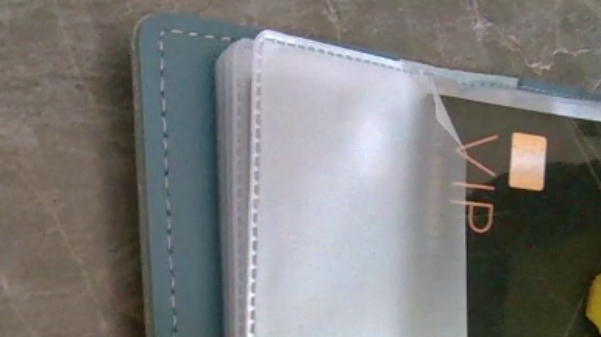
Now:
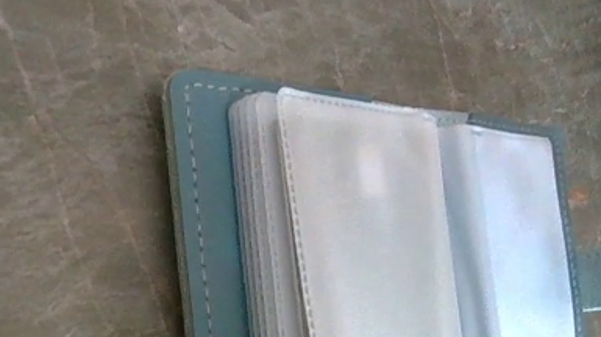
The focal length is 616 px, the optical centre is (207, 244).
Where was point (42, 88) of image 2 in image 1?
out of view
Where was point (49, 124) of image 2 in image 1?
out of view
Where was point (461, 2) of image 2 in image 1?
out of view
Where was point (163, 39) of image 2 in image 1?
out of view
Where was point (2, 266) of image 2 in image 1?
out of view
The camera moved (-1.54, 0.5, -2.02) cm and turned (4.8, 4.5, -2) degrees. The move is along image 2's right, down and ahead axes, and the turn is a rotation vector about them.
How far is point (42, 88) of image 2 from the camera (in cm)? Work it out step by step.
Match in image 1: out of view, so can't triangulate
Depth by eye ≈ 10.1 cm
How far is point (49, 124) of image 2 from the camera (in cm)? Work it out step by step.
Match in image 1: out of view, so can't triangulate
Depth by eye ≈ 10.1 cm
